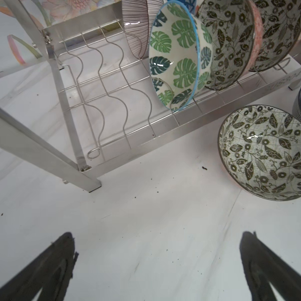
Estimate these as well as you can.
> pointing line of jaws within 40 mm of the green leaf bowl located at (176, 57)
Write 1 for yes and 0 for no.
0
> How much further along its pointing direction must the tool tip go to reach the level of the black-white floral bowl located at (269, 152)? Answer in millimeters.
152 mm
> In image terms, is the black-white floral bowl located at (269, 152) left of the end effector? Write 1 for yes and 0 for no.
0
> Does the TCP fall short of the green leaf bowl located at (176, 57) after 300 mm along its heading? Write 1 for yes and 0 for no.
0
